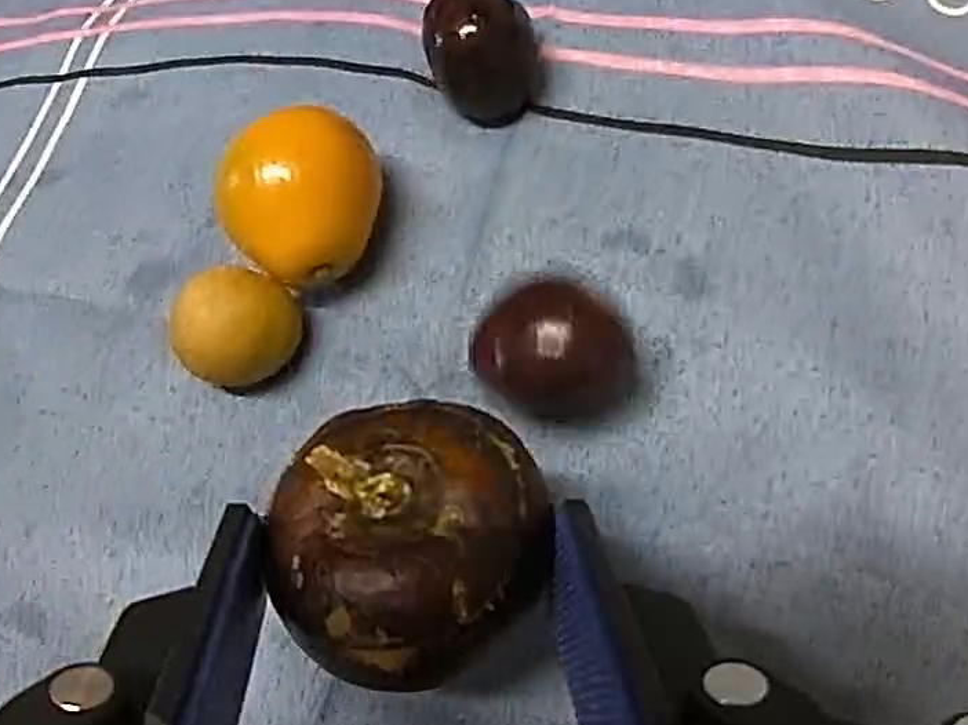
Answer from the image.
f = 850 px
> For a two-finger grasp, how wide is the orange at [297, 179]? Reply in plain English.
That'd be about 3.8 centimetres.
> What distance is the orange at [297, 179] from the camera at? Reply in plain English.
It's about 17.7 centimetres away.
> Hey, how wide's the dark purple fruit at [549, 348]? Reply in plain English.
Around 3.0 centimetres, I'd say.
